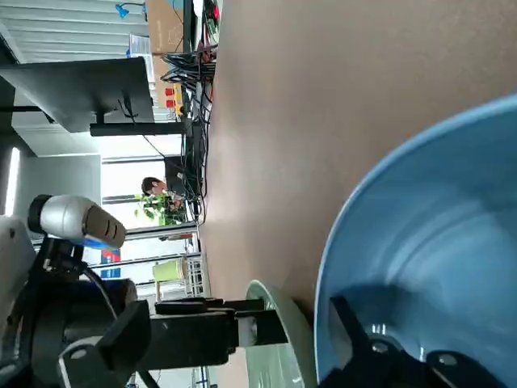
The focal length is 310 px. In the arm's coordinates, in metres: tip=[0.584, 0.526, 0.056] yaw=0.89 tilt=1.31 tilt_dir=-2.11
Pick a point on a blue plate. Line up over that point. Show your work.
Blue plate: pixel (421, 252)
Where the gripper would land: (353, 286)
Offset right in the image ≈ 0.047 m
Offset up in the image ≈ 0.042 m
Image right, in the arm's axes = (cos(yaw), sin(yaw)) = (cos(0.89), sin(0.89)) = (0.629, 0.777)
Image up, in the arm's axes = (-sin(yaw), cos(yaw)) = (-0.777, 0.629)
Move = offset right × image right + offset up × image up = 0.047 × (0.629, 0.777) + 0.042 × (-0.777, 0.629) = (-0.003, 0.063) m
New position = tip + move = (0.584, 0.526) + (-0.003, 0.063) = (0.581, 0.589) m
Length of the move = √((-0.003)² + 0.063²) = 0.063 m
Lined up already (within 0.02 m)? 0.063 ≥ 0.02, so no
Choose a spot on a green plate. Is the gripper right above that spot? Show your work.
Green plate: pixel (275, 365)
Where the gripper would land: (353, 286)
Offset right in the image ≈ -0.091 m
Offset up in the image ≈ -0.130 m
Image right, in the arm's axes = (cos(yaw), sin(yaw)) = (cos(0.89), sin(0.89)) = (0.629, 0.777)
Image up, in the arm's axes = (-sin(yaw), cos(yaw)) = (-0.777, 0.629)
Move = offset right × image right + offset up × image up = -0.091 × (0.629, 0.777) + (-0.130) × (-0.777, 0.629) = (0.044, -0.152) m
New position = tip + move = (0.584, 0.526) + (0.044, -0.152) = (0.628, 0.374) m
Length of the move = √(0.044² + (-0.152)²) = 0.158 m
Lined up (within 0.02 m)? 0.158 ≥ 0.02, so no
